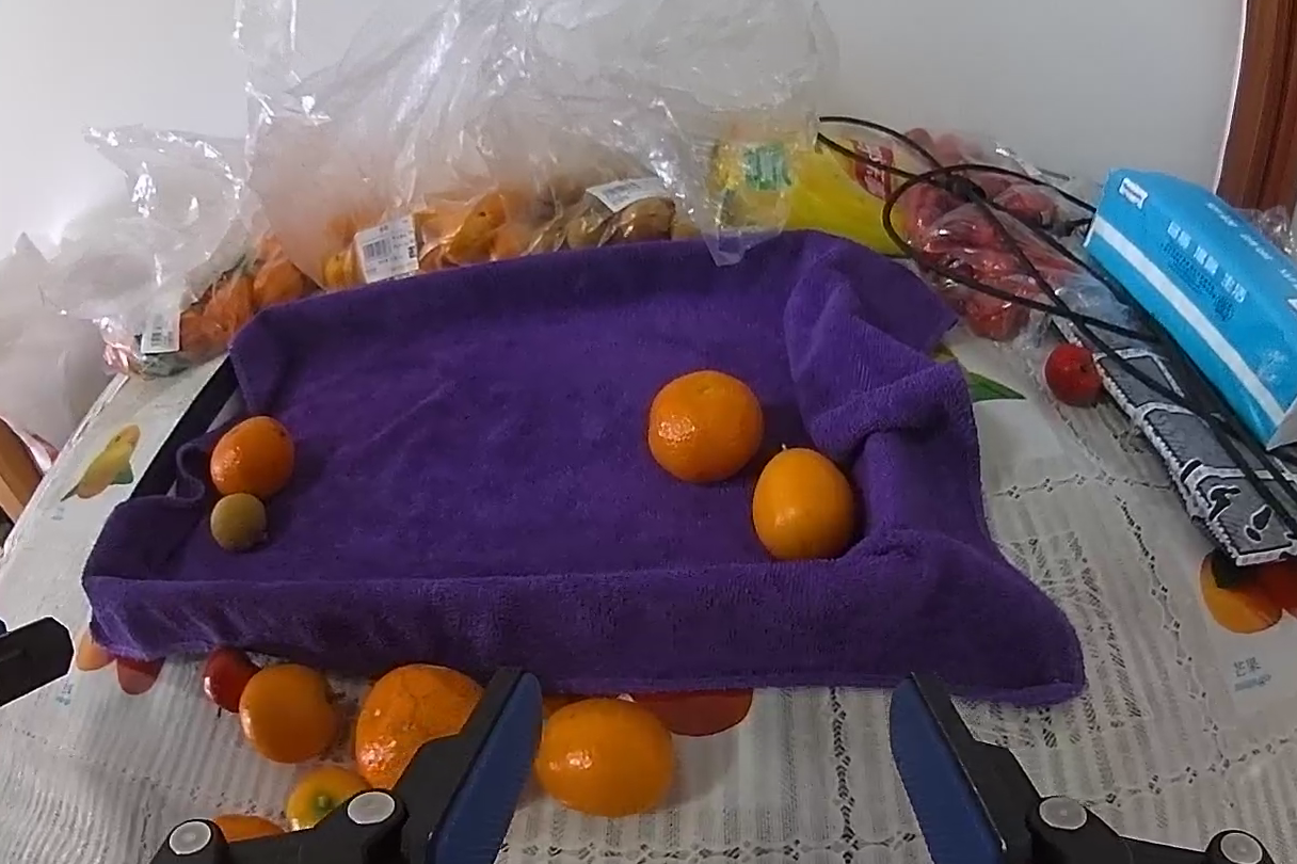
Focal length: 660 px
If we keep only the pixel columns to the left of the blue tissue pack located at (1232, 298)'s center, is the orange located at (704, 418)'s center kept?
yes

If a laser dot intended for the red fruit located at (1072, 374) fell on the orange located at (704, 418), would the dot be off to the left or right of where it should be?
left

